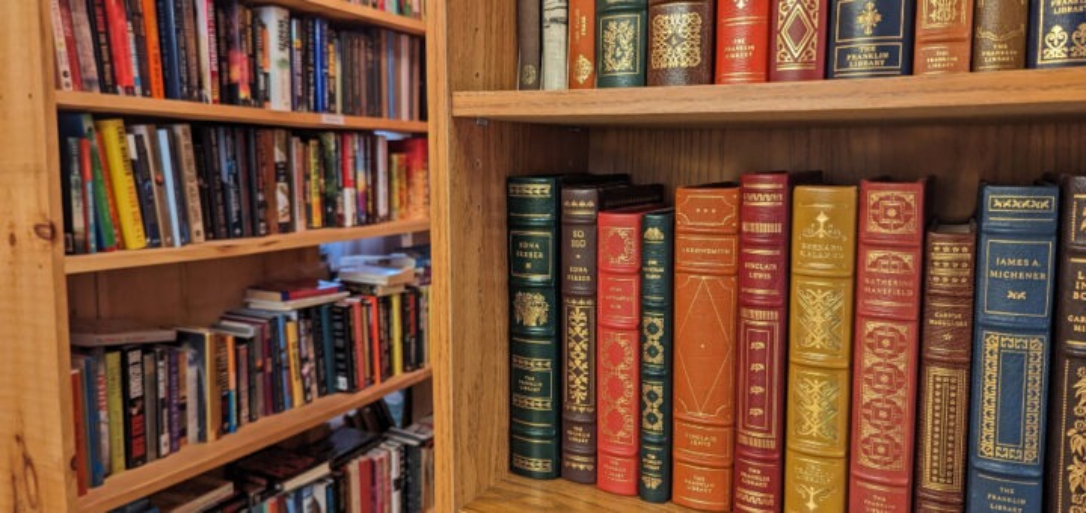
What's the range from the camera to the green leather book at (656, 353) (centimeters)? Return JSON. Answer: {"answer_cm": 88.0}
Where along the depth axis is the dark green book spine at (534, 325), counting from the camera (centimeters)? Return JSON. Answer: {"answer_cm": 91.8}
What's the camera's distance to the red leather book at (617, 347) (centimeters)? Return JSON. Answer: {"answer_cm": 89.4}
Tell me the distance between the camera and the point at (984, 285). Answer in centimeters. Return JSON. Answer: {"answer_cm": 76.8}
